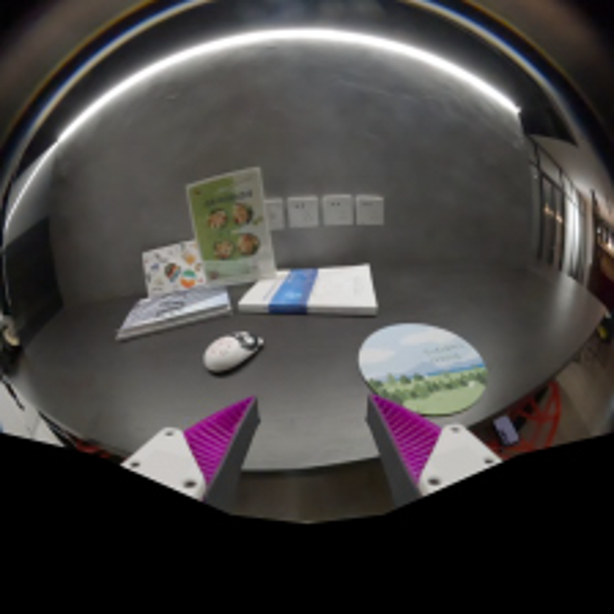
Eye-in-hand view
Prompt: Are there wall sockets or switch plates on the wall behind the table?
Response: Yes, a row of them

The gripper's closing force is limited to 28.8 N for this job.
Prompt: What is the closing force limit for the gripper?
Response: 28.8 N

Prompt: Estimate the real-world distance between the upright printed card at (x=228, y=220) and the dark grey table at (x=316, y=371). I need it in centimeters. A rough figure will do.
Response: 47 centimetres

Prompt: Looking at this photo, what's the depth of point (x=404, y=398)? I need it in centimeters. A rough figure will do.
Response: 27 centimetres

Prompt: Given 20 centimetres, is the dark grey table at (x=316, y=371) nearer the camera than that?
Response: no

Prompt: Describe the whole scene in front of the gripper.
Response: A dark table stands against a grey wall, under a bright strip of light that looks curved through the wide lens. On it are a computer mouse, a round mat with a landscape print, some flat books or boxes, and upright printed cards. Two gripper fingers with ridged magenta inner faces reach in from the bottom.

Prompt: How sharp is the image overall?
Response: Slightly soft and low resolution

